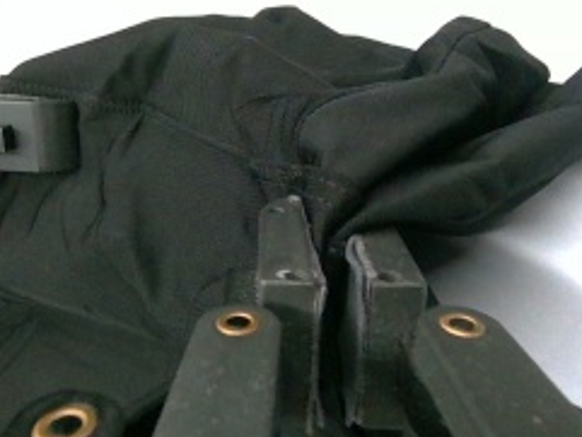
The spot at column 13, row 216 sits 16.9 cm from the camera.
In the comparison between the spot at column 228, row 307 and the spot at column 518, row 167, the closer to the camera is the spot at column 228, row 307.
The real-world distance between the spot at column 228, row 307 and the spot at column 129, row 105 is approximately 11.0 cm.
